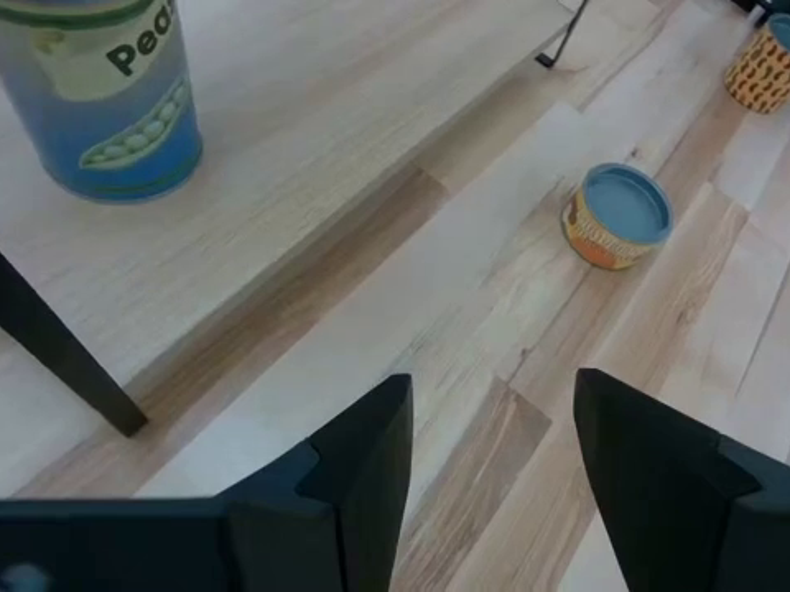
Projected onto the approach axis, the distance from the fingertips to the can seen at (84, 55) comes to 9.5 cm.
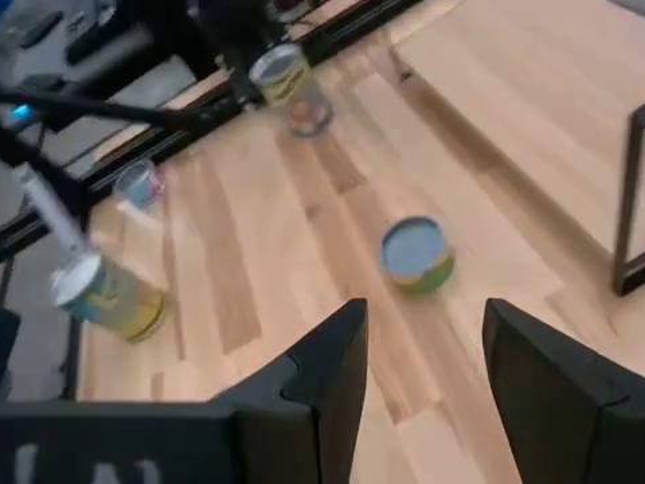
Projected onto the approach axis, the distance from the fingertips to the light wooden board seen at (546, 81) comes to 35.5 cm.
